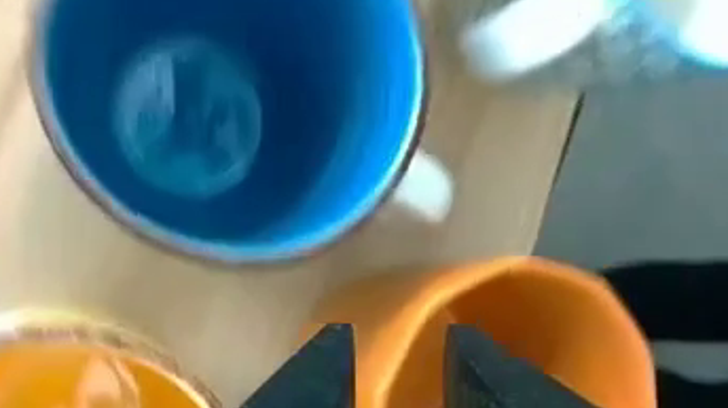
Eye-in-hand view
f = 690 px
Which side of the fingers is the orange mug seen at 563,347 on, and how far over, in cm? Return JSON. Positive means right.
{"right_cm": 5.8}
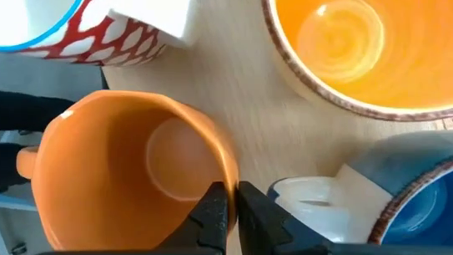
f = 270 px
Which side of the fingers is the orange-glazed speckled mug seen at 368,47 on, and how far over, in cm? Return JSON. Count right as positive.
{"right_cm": 8.5}
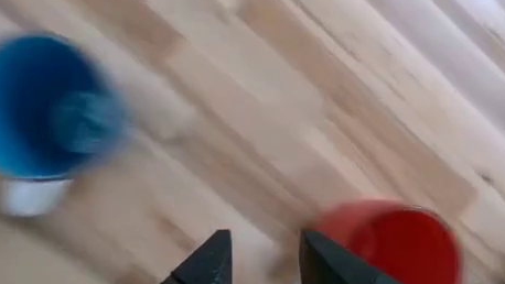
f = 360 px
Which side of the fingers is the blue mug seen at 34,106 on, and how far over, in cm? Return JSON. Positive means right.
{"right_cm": -15.9}
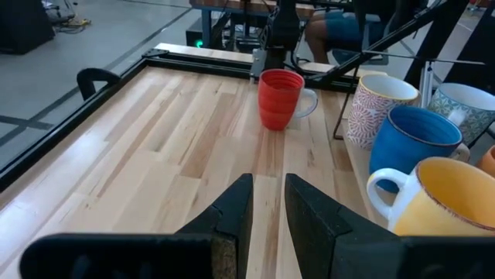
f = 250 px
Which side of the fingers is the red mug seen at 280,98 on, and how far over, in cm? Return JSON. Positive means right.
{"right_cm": 4.6}
